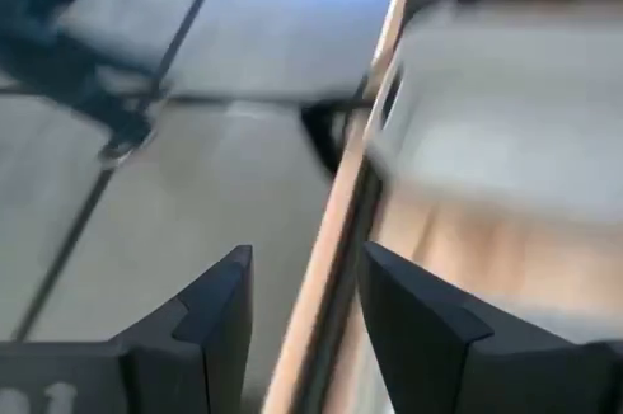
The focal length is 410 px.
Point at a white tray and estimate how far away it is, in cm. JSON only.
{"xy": [524, 127], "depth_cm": 32.6}
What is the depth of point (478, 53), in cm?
30.9
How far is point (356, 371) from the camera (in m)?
0.294
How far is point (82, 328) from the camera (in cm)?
141.3
